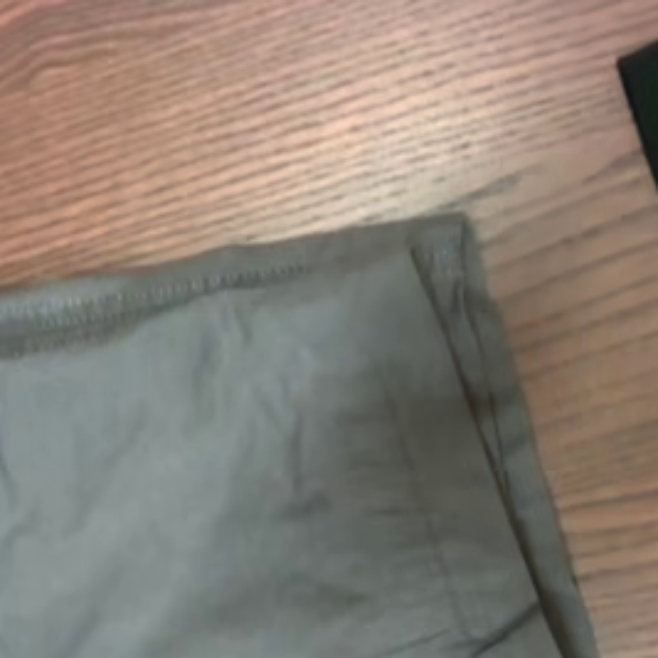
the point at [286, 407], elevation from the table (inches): 0.0
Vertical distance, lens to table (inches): 11.6
